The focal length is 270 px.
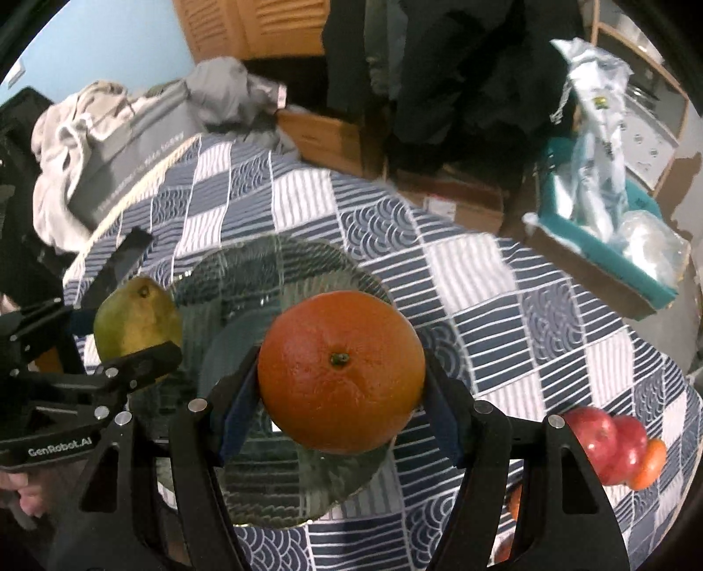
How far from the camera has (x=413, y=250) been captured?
246mm

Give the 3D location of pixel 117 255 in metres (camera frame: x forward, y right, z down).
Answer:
(0.313, -0.342, -0.045)

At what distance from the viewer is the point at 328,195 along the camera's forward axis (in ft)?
0.98

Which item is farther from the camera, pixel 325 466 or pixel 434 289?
pixel 434 289

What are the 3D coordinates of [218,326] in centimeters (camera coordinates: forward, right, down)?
(25.7, -12.5, 4.3)

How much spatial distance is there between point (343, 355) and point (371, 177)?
32.08 inches

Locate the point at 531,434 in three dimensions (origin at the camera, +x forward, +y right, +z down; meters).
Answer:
(0.058, 0.059, 0.046)

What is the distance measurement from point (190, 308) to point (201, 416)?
0.793 ft

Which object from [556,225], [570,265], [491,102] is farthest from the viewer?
[491,102]

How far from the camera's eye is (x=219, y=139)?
0.40 m

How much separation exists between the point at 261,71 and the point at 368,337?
98.7 centimetres

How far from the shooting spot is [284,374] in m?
0.08

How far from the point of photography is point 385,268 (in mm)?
250

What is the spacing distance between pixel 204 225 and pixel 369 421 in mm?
335

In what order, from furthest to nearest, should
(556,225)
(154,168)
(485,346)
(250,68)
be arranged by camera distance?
(250,68), (154,168), (556,225), (485,346)

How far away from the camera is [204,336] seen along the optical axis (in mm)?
252

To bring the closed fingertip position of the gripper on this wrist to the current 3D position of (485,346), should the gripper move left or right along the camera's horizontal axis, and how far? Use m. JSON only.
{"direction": "right", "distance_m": 0.117}

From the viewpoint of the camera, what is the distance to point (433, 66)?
0.30 meters

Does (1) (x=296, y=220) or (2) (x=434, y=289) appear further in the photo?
(1) (x=296, y=220)

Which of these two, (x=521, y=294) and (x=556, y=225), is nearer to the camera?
(x=521, y=294)

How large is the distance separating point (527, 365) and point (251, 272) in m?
0.29

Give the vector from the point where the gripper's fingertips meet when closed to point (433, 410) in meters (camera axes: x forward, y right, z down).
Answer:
(-0.047, 0.031, 0.007)

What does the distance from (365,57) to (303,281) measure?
445 millimetres

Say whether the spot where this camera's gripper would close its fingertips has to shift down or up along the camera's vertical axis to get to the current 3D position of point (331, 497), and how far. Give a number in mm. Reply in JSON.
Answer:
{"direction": "down", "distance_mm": 119}

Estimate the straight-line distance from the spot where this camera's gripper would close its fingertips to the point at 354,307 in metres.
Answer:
0.04

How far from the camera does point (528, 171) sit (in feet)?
1.37

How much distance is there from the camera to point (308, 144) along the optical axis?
31.20 inches
